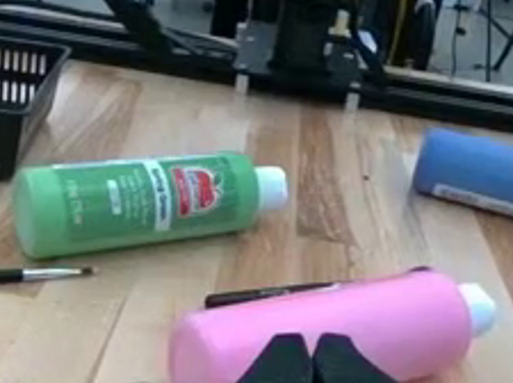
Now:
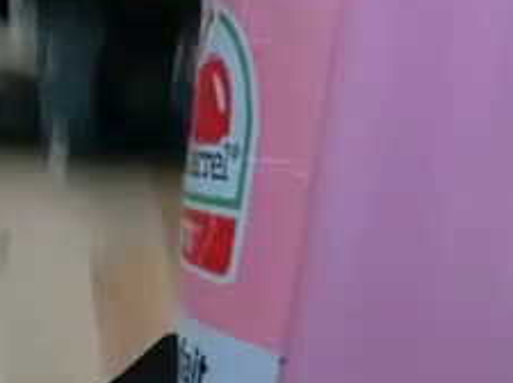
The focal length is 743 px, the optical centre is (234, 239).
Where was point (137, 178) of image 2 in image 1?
[292, 105]
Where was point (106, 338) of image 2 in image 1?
[248, 153]
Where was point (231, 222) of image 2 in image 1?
moved
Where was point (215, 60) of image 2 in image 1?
moved
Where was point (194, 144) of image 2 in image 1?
moved
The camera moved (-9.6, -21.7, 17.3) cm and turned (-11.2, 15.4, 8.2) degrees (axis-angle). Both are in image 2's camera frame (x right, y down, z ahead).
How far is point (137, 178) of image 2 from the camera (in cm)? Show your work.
Match in image 1: (292, 105)
Lens distortion: small
With the camera's turn undone = (292, 105) rotated by (11.2, -15.4, -8.2) degrees = (55, -50)
Disparity in y = -50 - 178 = -228 px
Pixels from centre = -50 - 239 = -289 px
Depth = (focal length * move down - pixels from centre * move ahead) / disparity = (743 * (-21.7) - (-289) * 17.3) / (-228) = (-16123.1 - (-4999.7)) / (-228) = -11123.4 / (-228) = 48.8 cm
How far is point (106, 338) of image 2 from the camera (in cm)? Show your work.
Match in image 1: (248, 153)
Lens distortion: small
With the camera's turn undone = (248, 153) rotated by (11.2, -15.4, -8.2) degrees = (16, 8)
Disparity in y = 8 - 338 = -330 px
Pixels from centre = 8 - 239 = -231 px
Depth = (focal length * move down - pixels from centre * move ahead) / disparity = (743 * (-21.7) - (-231) * 17.3) / (-330) = (-16123.1 - (-3996.3)) / (-330) = -12126.8 / (-330) = 36.7 cm
